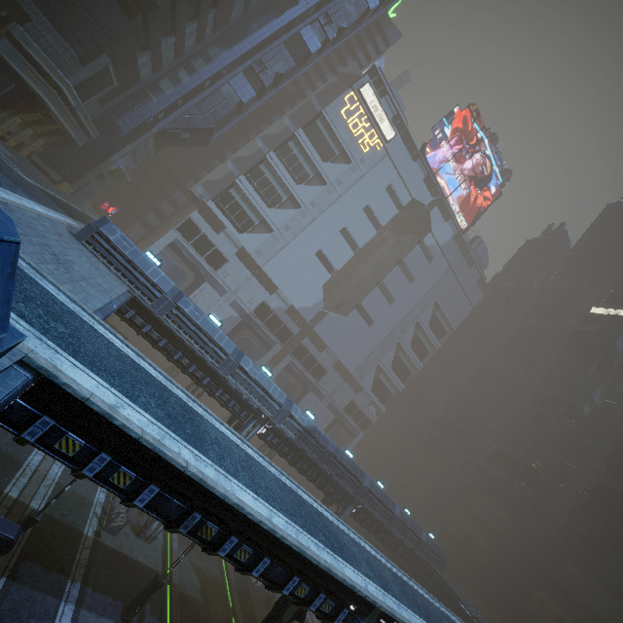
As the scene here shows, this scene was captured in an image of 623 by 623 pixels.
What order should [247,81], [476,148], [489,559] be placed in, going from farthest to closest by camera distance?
[476,148] → [489,559] → [247,81]

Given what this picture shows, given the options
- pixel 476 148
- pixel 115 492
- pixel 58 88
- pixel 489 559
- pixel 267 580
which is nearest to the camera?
pixel 115 492

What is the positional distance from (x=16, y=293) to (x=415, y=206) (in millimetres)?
64430

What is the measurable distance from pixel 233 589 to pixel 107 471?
1106 inches

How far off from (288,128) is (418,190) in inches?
1017

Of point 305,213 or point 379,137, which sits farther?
point 379,137

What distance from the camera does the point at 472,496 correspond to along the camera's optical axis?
48.7 m

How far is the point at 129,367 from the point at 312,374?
4739 cm

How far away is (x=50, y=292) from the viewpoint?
27.7 feet

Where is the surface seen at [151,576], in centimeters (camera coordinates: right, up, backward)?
(-1044, -1730, -2031)

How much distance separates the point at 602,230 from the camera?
68.4 m

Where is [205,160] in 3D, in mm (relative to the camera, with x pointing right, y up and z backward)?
(-19295, 27653, -56906)

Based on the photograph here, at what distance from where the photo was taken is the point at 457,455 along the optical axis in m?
53.5

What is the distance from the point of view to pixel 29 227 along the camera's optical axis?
1187 centimetres

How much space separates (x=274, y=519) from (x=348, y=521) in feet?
136

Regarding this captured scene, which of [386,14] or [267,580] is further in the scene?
[386,14]

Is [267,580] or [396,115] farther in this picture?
[396,115]

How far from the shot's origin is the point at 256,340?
162 ft

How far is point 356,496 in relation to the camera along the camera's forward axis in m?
28.7

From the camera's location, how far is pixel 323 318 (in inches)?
2119

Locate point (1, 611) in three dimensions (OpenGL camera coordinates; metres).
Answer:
(-12.95, -12.55, -13.02)

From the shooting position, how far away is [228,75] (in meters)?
37.9

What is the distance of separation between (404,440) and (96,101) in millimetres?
69855
